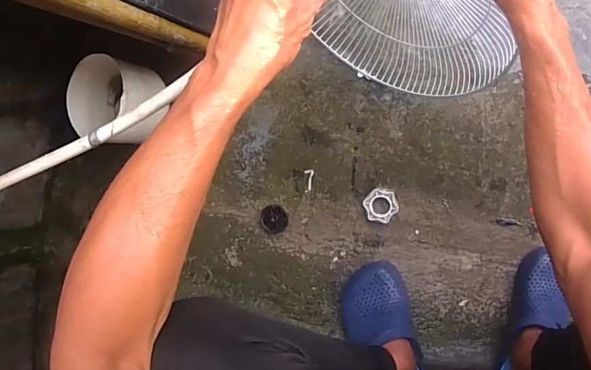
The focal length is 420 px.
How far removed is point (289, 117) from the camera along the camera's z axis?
0.724m

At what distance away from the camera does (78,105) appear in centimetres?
68.3

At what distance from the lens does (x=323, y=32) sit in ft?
2.230

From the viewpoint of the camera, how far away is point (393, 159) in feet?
2.247

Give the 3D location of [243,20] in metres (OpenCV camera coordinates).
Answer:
(-0.042, -0.123, 0.304)

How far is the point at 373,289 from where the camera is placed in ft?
2.158

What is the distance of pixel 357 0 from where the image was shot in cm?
62.7

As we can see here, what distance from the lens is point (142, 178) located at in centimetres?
28.1

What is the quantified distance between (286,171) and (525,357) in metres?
0.499

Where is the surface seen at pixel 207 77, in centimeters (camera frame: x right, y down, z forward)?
(-6.7, -7.7, 30.3)

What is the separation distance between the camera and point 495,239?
25.81 inches

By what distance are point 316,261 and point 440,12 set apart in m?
0.474

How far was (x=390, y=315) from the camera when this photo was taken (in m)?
0.633

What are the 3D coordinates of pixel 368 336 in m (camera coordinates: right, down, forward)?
(0.101, 0.236, 0.614)
